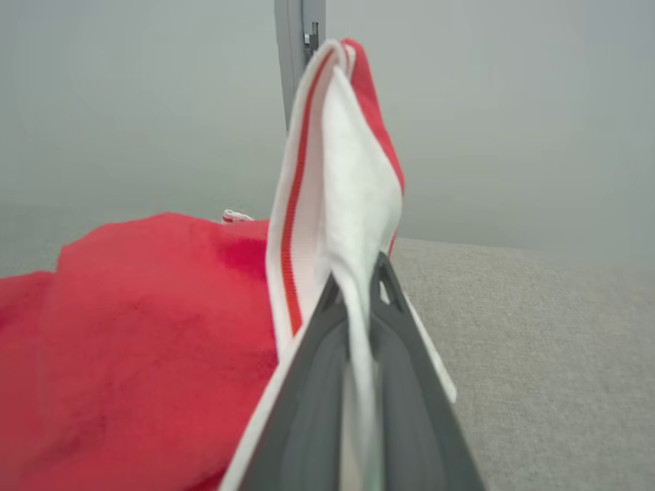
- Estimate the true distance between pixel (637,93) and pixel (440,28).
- 28.1 cm
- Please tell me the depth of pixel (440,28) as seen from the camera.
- 40.2 cm
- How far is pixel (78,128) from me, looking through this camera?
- 61.7 cm
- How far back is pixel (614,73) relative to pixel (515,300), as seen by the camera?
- 13.1 cm
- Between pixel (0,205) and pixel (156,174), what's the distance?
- 28.1 cm
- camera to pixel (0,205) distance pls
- 38.2 cm
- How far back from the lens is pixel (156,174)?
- 64.6 cm
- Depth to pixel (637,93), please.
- 38.7 cm
